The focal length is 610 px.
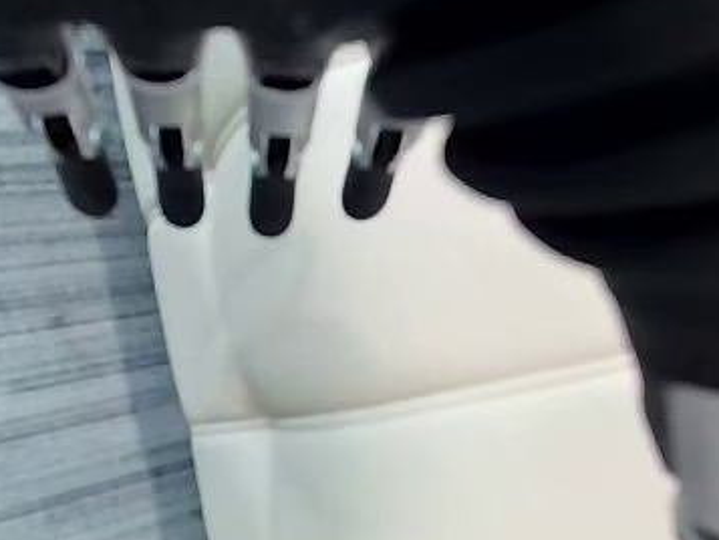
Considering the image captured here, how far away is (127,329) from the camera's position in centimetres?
60.0

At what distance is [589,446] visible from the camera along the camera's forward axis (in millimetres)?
347

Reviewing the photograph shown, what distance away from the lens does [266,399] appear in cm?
38.5

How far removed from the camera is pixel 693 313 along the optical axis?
4.05 inches

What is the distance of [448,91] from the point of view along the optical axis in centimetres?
9.2

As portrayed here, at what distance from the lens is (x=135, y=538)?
1.780 feet

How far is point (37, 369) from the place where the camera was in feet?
1.771

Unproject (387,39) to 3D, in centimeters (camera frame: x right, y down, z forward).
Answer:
(0.3, -3.1, 9.0)

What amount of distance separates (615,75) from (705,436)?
6.9cm

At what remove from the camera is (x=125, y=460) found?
559mm

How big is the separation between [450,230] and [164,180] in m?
0.206

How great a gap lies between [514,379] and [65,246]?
463 millimetres

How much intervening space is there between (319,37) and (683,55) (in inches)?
1.80

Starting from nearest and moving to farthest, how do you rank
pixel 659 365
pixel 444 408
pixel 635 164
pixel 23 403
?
pixel 635 164, pixel 659 365, pixel 444 408, pixel 23 403

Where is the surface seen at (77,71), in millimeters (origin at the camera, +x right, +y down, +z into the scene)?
(-58, -41, 124)

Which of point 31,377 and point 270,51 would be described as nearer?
point 270,51

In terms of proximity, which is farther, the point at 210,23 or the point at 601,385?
the point at 601,385

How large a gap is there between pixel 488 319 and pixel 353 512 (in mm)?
129

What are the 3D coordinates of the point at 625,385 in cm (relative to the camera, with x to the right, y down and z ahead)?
(15.1, 6.9, 37.5)

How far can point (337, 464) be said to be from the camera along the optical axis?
33.6 centimetres

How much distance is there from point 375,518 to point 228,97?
270 mm

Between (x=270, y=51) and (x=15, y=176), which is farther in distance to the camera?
(x=15, y=176)

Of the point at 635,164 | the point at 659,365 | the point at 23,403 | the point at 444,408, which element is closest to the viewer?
the point at 635,164
